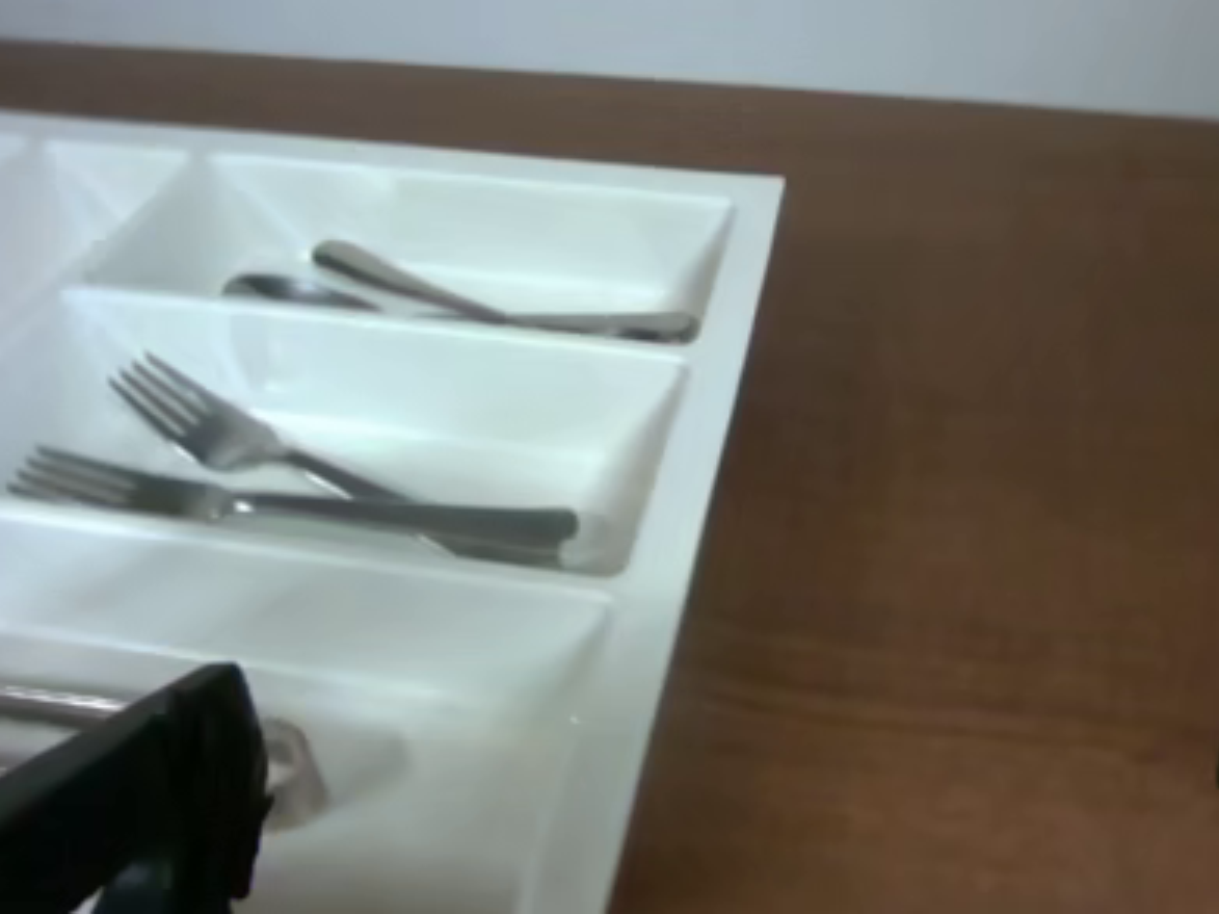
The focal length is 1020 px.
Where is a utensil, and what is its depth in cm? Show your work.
Location: (73, 478)
Opposite edges: (18, 473), (569, 538)
Apparent size = √((569 - 18)² + (538 - 473)²) = 555 px
True size ≈ 19.7 cm
Depth = focal length × true size / apparent size = 1020 × 19.7 / 555 = 36.2 cm
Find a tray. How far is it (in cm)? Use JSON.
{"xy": [1, 247], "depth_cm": 44.7}
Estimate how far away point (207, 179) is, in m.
0.459
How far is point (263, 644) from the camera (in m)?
0.307
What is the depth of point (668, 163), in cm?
54.9
